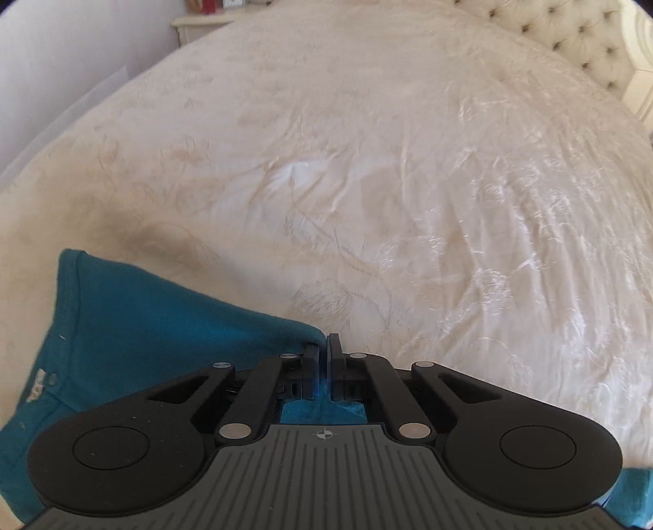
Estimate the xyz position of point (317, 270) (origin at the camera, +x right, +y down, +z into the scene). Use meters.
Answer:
(-0.005, -0.004, 0.279)

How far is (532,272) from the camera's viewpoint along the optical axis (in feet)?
0.98

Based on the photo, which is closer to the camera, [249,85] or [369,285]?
[369,285]

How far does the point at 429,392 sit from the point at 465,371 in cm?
19.5

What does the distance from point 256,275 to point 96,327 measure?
0.17 m

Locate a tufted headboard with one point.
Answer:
(579,41)

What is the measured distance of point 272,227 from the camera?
0.974 ft

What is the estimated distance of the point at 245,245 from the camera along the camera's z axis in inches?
11.21

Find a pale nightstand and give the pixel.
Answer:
(196, 24)

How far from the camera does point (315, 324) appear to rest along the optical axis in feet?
0.84

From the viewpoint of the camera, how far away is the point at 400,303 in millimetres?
270

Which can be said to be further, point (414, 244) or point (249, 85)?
point (249, 85)

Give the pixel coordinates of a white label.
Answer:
(39, 385)

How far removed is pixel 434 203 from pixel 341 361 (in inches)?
11.19

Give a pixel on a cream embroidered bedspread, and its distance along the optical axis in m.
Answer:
[367,183], 0.342 m

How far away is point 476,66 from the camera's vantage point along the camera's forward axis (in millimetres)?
627

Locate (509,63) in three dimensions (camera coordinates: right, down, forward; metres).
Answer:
(0.586, -0.667, 0.648)

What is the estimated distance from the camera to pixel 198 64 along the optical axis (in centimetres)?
48.0

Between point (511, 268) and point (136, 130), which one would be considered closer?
point (511, 268)

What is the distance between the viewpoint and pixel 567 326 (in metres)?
0.27

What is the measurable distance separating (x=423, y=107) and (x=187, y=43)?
4.460 ft
